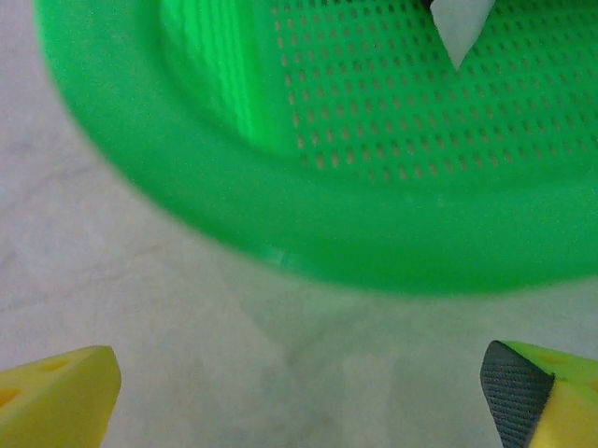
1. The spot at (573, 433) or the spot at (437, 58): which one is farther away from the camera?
the spot at (437, 58)
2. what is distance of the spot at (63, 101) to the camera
177 millimeters
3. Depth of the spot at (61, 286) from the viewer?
142 millimeters
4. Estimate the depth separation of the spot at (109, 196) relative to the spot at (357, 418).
33 millimeters
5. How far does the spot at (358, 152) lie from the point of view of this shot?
162 millimeters
